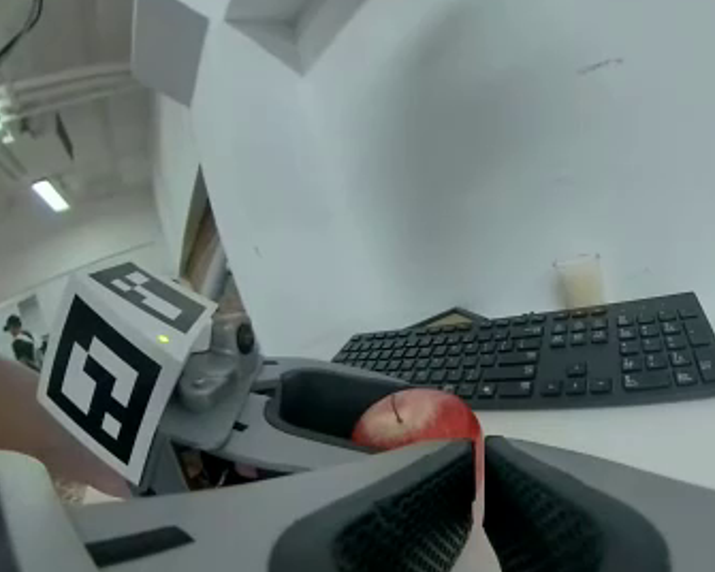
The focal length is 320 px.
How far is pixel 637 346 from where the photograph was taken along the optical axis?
7.54 inches

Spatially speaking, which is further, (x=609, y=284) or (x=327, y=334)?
(x=327, y=334)

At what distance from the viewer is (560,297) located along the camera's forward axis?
362 millimetres

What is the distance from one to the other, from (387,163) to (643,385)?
52.6 centimetres

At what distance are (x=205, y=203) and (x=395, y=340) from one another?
80.93 inches

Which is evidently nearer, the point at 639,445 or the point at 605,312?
the point at 639,445

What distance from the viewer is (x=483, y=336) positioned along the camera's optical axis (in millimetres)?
326

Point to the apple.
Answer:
(412, 417)

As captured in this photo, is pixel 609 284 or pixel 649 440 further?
pixel 609 284

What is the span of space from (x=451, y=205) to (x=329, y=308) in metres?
0.403

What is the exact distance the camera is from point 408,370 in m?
0.354

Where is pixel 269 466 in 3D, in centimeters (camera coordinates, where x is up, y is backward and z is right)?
(-7.1, -12.7, -3.8)

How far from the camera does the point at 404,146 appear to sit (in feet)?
1.704

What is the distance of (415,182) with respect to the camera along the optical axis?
526 mm

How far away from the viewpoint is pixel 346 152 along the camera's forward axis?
66.6 cm

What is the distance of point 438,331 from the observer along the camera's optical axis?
15.34 inches

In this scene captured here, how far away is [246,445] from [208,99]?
34.60 inches

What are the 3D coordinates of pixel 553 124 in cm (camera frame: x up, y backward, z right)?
(19.2, -29.9, 21.4)
